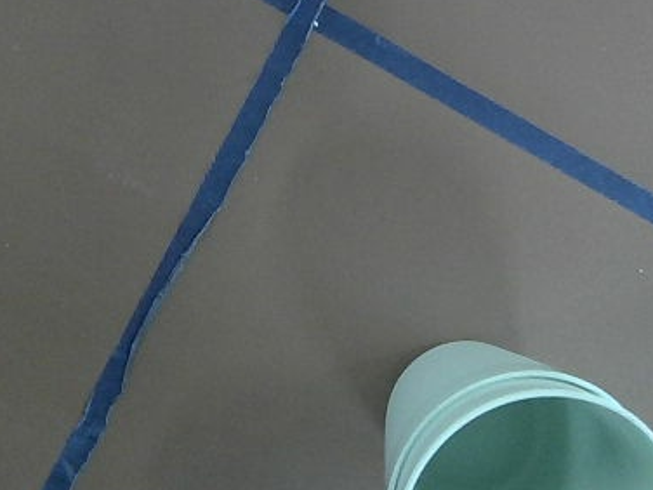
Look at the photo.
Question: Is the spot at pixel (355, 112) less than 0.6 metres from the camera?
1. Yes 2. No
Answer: 1

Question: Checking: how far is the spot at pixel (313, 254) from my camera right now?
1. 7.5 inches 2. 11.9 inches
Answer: 2

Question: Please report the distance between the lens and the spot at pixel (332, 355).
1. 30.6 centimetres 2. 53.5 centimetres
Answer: 1

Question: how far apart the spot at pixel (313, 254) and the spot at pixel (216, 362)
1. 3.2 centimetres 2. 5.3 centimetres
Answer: 2

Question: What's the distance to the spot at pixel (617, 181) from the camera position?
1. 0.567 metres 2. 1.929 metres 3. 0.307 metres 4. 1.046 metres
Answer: 3

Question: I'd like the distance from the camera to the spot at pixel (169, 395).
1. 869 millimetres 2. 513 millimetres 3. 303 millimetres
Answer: 3

